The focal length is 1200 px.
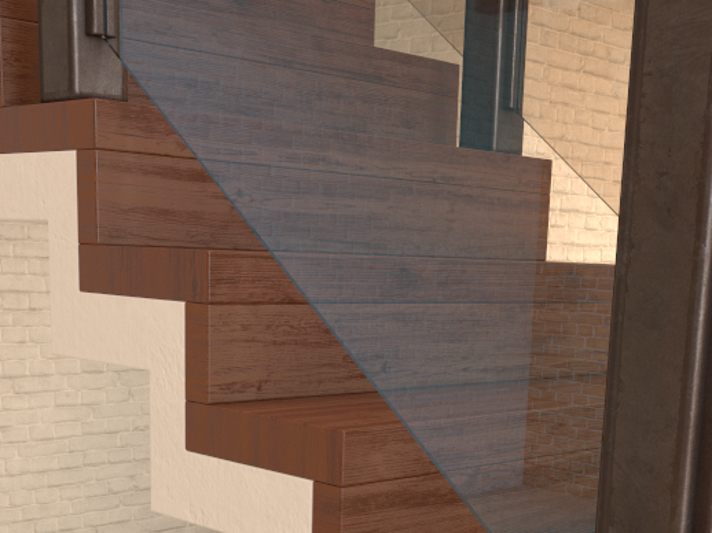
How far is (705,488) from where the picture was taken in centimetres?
104

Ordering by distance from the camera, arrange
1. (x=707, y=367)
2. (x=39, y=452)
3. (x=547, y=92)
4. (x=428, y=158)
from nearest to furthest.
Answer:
(x=707, y=367)
(x=547, y=92)
(x=428, y=158)
(x=39, y=452)

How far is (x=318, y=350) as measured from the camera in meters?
1.64

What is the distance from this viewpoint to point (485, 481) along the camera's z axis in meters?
1.24

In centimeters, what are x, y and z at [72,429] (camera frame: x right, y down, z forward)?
(-132, 75, 563)

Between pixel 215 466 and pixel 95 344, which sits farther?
pixel 95 344

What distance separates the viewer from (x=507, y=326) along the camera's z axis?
1229mm

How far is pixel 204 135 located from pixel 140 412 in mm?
4452

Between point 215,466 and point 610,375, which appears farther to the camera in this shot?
point 215,466

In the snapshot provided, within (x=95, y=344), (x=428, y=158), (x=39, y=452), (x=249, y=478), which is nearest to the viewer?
(x=428, y=158)

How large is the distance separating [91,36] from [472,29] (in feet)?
2.28

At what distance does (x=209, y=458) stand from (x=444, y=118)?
53 centimetres

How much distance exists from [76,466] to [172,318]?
14.1 ft

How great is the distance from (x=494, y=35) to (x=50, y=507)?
4.76 meters

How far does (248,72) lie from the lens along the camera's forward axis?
1.54 m

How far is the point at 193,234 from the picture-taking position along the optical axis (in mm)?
1805

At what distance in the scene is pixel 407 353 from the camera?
1.33 m

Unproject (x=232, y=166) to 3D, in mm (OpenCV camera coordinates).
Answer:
(-151, -118, 1557)

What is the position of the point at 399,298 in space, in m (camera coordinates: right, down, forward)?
(0.05, 0.04, 1.34)

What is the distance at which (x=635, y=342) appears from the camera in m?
1.07

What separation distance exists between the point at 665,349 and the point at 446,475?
1.09 feet

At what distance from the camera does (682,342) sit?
104 cm
